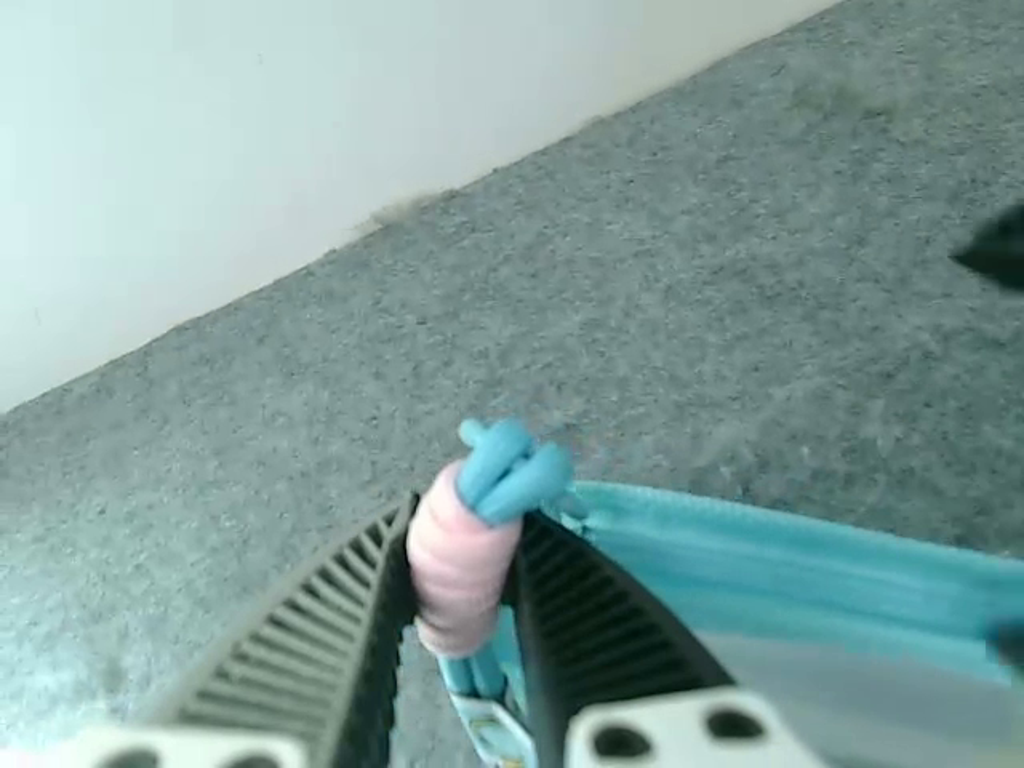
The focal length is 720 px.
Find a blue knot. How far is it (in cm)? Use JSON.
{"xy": [508, 468], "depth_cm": 9.5}
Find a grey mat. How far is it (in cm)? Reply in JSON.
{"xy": [720, 240], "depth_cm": 38.1}
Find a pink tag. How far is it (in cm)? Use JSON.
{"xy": [461, 573], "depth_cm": 9.7}
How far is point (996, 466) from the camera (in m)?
0.27
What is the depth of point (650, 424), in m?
0.32
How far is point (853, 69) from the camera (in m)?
0.44
